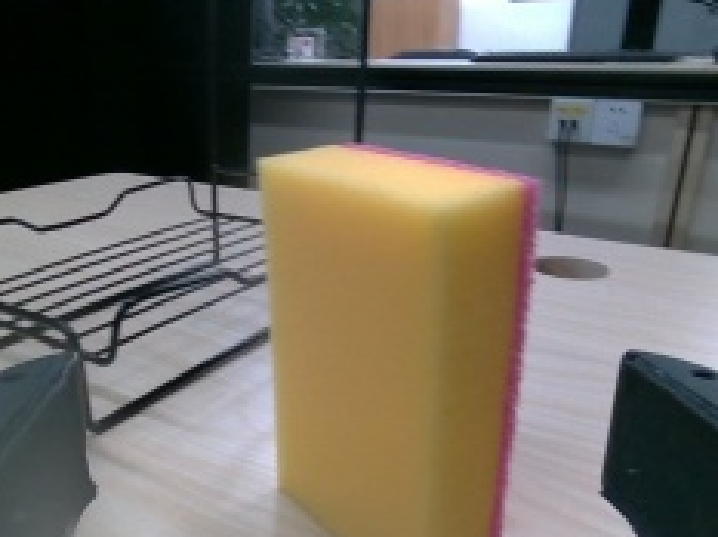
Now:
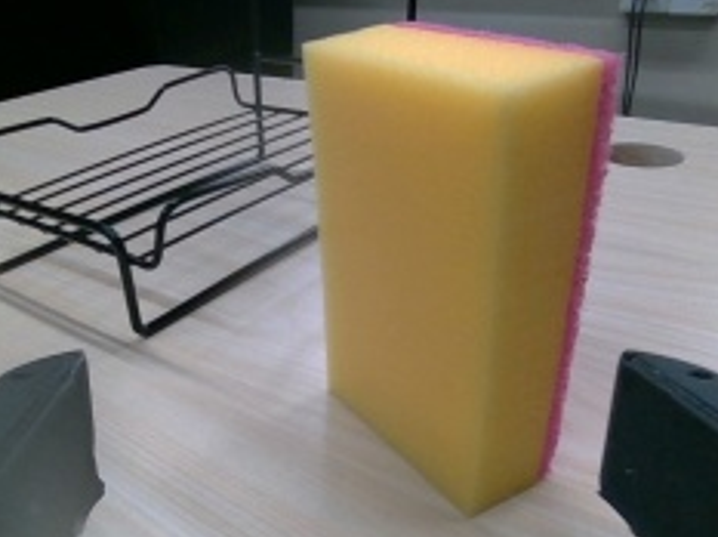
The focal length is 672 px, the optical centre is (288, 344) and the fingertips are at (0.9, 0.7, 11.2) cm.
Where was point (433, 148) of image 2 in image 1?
[377, 255]
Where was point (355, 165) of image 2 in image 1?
[306, 269]
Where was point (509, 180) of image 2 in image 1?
[446, 286]
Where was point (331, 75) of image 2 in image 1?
[284, 188]
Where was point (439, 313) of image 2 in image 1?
[384, 409]
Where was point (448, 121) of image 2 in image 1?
[390, 232]
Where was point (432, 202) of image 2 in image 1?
[377, 304]
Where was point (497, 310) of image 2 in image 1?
[438, 406]
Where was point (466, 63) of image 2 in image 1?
[406, 182]
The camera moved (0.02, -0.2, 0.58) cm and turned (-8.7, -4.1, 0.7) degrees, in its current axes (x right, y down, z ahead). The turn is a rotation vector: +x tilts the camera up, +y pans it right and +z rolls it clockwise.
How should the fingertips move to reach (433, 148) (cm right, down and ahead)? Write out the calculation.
In image 1: (377, 255)
Lens distortion: small
With the camera's turn undone = (377, 255) rotated by (8.7, 4.1, -0.7) degrees = (429, 145)
Shift in x = 429 - 433 = -4 px, too small to triangulate
Estimated depth ≈ 13.8 cm
Right of the camera = (x - centre x) × depth / focal length = (433 - 288) × 13.8 / 672 = 3.0 cm
Down from the camera = (y - centre y) × depth / focal length = (148 - 344) × 13.8 / 672 = -4.0 cm
Offset = (right, down, depth) - fingertips = (3.0, -4.0, 13.8) - (0.9, 0.7, 11.2) = (2.1, -4.7, 2.6) cm
Between the fingers? no
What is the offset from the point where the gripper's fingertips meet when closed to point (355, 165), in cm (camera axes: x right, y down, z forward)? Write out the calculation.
In image 1: (306, 269)
Lens distortion: small
With the camera's turn undone = (306, 269) rotated by (8.7, 4.1, -0.7) degrees = (354, 162)
Shift in y = 162 - 165 = -3 px, too small to triangulate
Estimated depth ≈ 16.5 cm
Right of the camera = (x - centre x) × depth / focal length = (355 - 288) × 16.5 / 672 = 1.6 cm
Down from the camera = (y - centre y) × depth / focal length = (165 - 344) × 16.5 / 672 = -4.4 cm
Offset = (right, down, depth) - fingertips = (1.6, -4.4, 16.5) - (0.9, 0.7, 11.2) = (0.7, -5.1, 5.3) cm
Between the fingers? no
